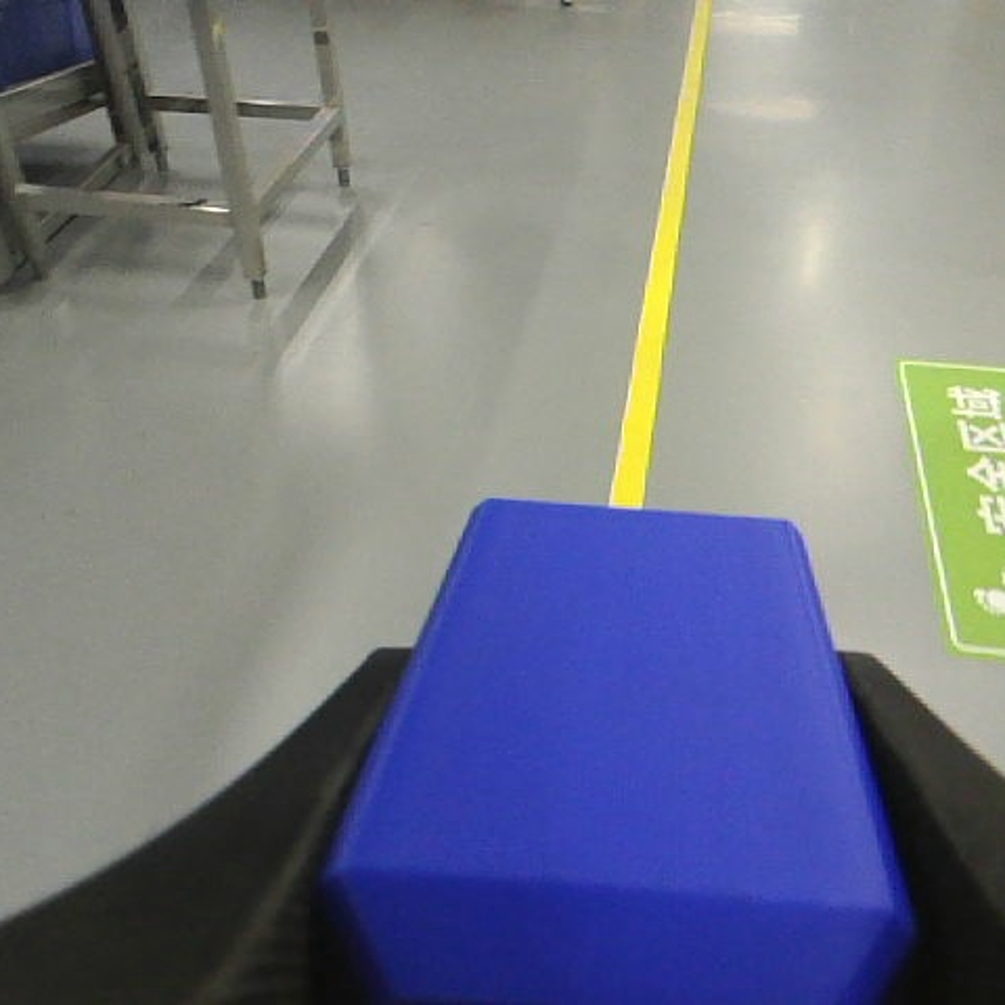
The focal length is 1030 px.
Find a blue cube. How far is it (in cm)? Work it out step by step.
Pixel: (616, 805)
Opposite edges: (372, 750), (864, 755)
Apparent span = √((864 - 372)² + (755 - 750)²) = 492 px
True span ≈ 4.4 cm
Distance = focal length × true span / apparent span = 1030 × 4.4 / 492 = 9.2 cm
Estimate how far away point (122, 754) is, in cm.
126.9
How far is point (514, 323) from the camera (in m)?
2.104
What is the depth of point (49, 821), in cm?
119.5
